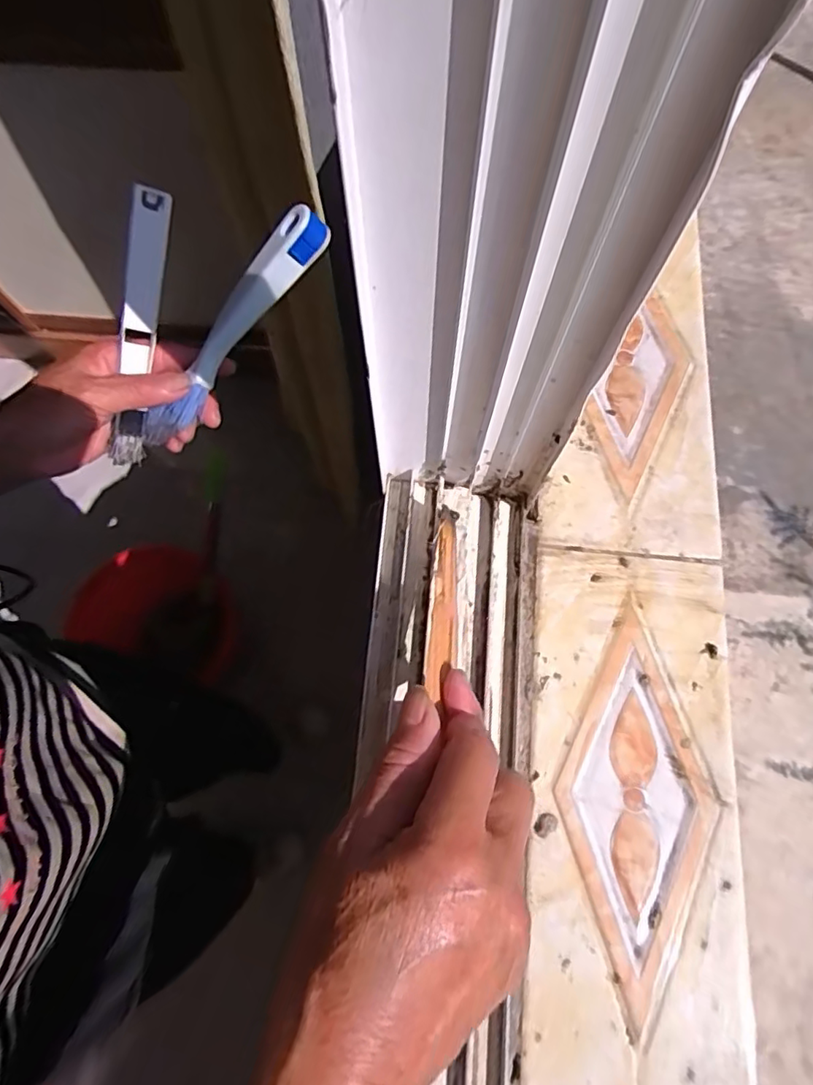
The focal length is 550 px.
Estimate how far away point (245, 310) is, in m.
0.329
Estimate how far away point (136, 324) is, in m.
0.328
